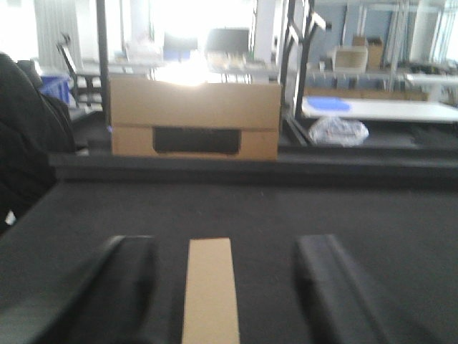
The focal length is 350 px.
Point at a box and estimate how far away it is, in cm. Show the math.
Position in the image: (195, 118)
Endpoints: (111, 115), (279, 122)
Size in the image = √((279 − 111)² + (122 − 115)²) = 168 px
Real size ≈ 45.6 cm
Distance from the camera = focal length × real size ÷ size in the image = 350 × 45.6 ÷ 168 = 95.0 cm
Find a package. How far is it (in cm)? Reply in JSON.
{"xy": [210, 293], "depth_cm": 39.1}
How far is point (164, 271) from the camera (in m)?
0.642
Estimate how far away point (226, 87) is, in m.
0.940
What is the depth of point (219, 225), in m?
0.797
